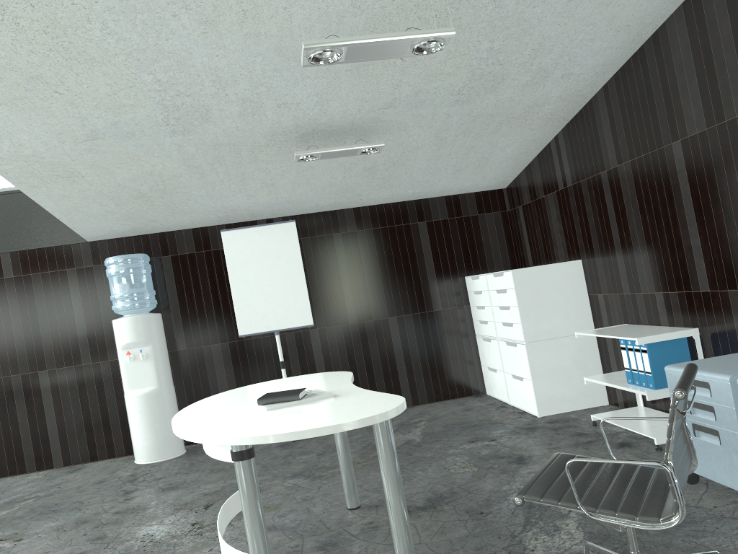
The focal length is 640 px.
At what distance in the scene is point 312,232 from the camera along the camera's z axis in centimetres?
613

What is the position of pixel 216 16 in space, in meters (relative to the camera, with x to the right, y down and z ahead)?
(-0.70, -1.19, 2.92)

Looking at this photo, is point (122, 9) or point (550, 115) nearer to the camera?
point (122, 9)

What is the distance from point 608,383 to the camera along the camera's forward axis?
13.6 feet

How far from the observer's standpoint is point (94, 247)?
5.85 meters

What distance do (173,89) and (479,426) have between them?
129 inches

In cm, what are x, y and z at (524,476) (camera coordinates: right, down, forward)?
(89, 114, 365)

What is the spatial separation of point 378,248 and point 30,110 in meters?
3.42

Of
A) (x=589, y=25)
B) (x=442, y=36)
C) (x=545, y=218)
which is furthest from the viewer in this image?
(x=545, y=218)

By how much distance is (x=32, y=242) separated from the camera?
19.0ft

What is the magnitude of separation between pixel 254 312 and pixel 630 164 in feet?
10.7

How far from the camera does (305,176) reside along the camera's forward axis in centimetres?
512

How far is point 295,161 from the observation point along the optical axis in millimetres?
4385

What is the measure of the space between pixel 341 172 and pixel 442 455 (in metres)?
2.33

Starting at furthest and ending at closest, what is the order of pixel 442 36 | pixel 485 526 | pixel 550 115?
pixel 550 115 → pixel 485 526 → pixel 442 36

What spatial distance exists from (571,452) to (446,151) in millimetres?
2463

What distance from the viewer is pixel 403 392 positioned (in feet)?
20.3

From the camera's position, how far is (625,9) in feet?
11.3

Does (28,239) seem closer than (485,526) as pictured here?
No

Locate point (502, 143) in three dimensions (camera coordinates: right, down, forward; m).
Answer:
(1.08, -1.07, 5.15)

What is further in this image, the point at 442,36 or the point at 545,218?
the point at 545,218

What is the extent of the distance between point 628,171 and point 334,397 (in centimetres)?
268

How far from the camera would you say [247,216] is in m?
5.92
